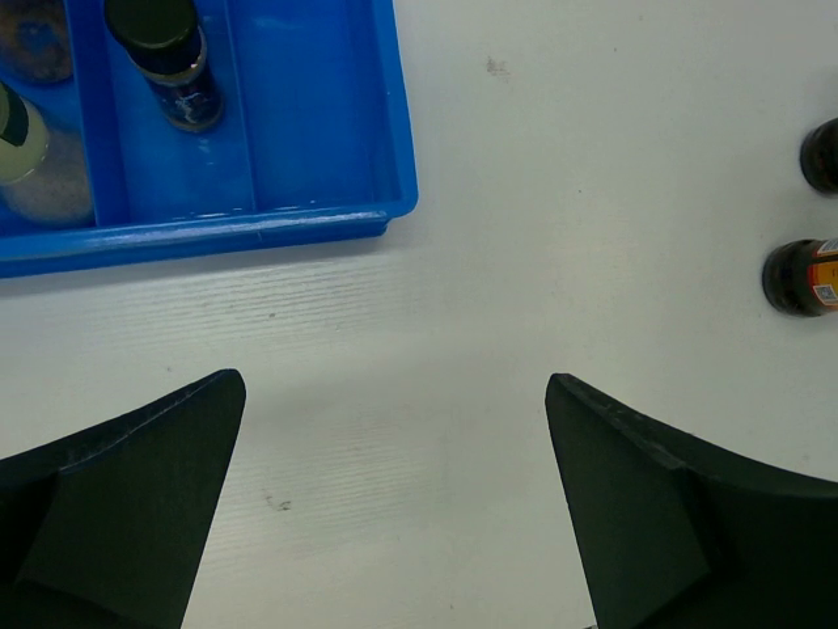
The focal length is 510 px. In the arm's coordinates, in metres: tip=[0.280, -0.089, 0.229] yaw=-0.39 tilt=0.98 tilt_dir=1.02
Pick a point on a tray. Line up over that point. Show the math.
Tray: pixel (327, 216)
Going straight down, the gripper lands at: (333, 369)
Error right in the image ≈ -0.013 m
Error up in the image ≈ 0.083 m
Image right, in the arm's axes = (cos(yaw), sin(yaw)) = (cos(-0.39), sin(-0.39)) = (0.925, -0.380)
Image up, in the arm's axes = (-sin(yaw), cos(yaw)) = (0.380, 0.925)
Move = error right · image right + error up · image up = -0.013 · (0.925, -0.380) + 0.083 · (0.380, 0.925) = (0.020, 0.082) m
Goal = tip + move = (0.280, -0.089) + (0.020, 0.082) = (0.300, -0.007) m
Length of the move = √(0.020² + 0.082²) = 0.084 m
Lined up already (within 0.02 m)? 0.084 ≥ 0.02, so no
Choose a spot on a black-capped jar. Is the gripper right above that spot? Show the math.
Black-capped jar: pixel (164, 53)
Going straight down, the gripper lands at: (333, 369)
Error right in the image ≈ -0.092 m
Error up in the image ≈ 0.151 m
Image right, in the arm's axes = (cos(yaw), sin(yaw)) = (cos(-0.39), sin(-0.39)) = (0.925, -0.380)
Image up, in the arm's axes = (-sin(yaw), cos(yaw)) = (0.380, 0.925)
Move = error right · image right + error up · image up = -0.092 · (0.925, -0.380) + 0.151 · (0.380, 0.925) = (-0.028, 0.175) m
Goal = tip + move = (0.280, -0.089) + (-0.028, 0.175) = (0.252, 0.086) m
Length of the move = √((-0.028)² + 0.175²) = 0.177 m
Lined up (within 0.02 m)? 0.177 ≥ 0.02, so no
